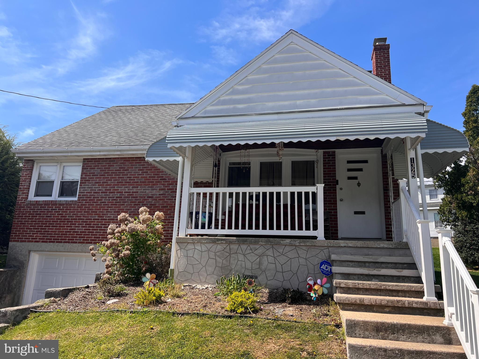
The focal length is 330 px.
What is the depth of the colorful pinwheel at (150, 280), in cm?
616.8
